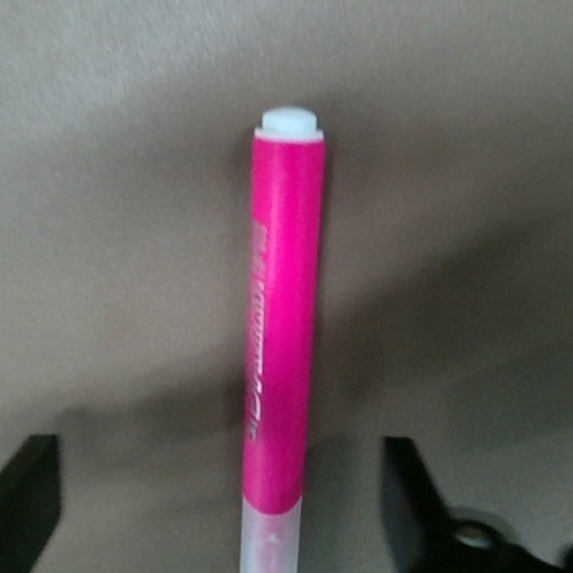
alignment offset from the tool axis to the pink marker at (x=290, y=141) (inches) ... right: 0.6; up: 3.2
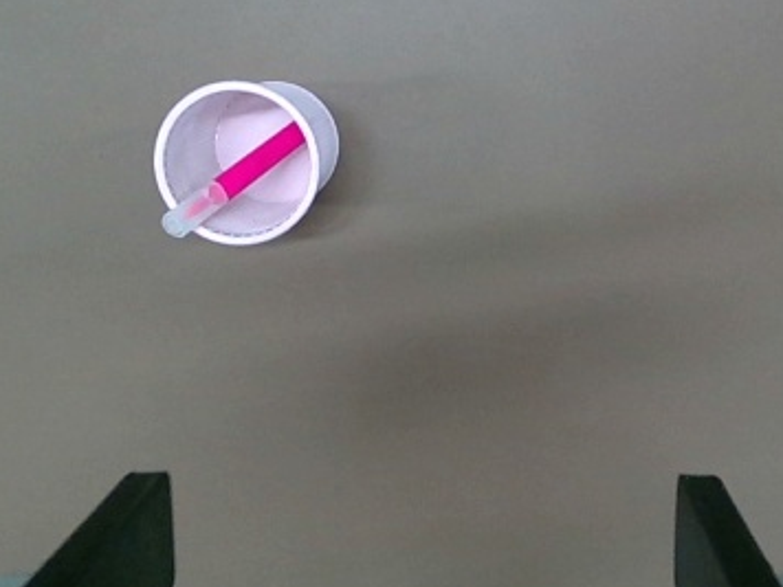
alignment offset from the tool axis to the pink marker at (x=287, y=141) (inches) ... left: 4.1; up: 2.0
